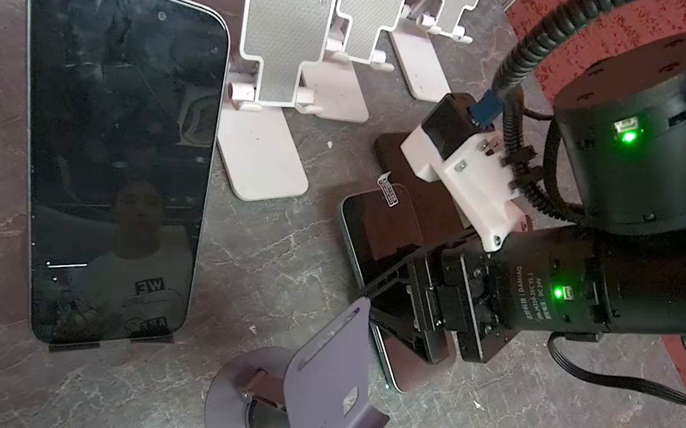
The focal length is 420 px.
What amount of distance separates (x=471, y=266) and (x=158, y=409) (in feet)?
0.63

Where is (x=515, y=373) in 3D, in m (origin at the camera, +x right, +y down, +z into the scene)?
(0.160, 0.141, 0.395)

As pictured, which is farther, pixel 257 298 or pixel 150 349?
pixel 257 298

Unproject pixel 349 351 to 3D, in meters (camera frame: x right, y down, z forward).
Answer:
(0.003, 0.061, 0.194)

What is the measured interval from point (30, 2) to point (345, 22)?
0.888 ft

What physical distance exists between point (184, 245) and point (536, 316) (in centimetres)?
19.3

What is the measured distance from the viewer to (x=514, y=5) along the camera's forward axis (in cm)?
79.5

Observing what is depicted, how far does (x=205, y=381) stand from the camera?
0.24 meters

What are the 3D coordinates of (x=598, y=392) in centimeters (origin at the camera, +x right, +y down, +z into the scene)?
(27.0, 17.9, 45.4)

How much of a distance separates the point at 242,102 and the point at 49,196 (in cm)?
14.4

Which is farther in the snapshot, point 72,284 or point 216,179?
point 216,179

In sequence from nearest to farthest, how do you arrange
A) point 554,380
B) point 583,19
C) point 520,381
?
point 583,19 < point 520,381 < point 554,380

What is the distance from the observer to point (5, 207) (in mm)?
220

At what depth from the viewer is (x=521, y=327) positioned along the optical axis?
0.25 m

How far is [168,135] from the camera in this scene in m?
0.18

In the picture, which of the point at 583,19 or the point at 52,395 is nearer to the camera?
the point at 583,19

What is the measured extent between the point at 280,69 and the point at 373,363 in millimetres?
209

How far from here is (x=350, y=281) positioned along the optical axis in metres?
0.33

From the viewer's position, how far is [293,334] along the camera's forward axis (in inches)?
11.18

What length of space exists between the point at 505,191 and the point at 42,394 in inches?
10.91

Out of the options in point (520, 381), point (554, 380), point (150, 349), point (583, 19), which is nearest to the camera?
point (583, 19)

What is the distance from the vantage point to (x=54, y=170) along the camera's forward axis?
15.6cm

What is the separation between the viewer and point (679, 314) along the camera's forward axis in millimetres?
196
